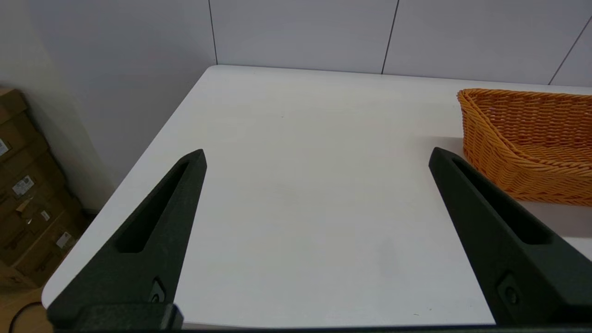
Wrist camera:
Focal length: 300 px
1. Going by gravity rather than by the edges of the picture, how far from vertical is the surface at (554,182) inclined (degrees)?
28
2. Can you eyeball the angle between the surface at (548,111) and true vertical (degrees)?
11
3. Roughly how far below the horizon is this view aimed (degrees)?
39
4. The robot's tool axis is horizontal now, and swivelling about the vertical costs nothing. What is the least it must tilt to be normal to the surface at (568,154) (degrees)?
85
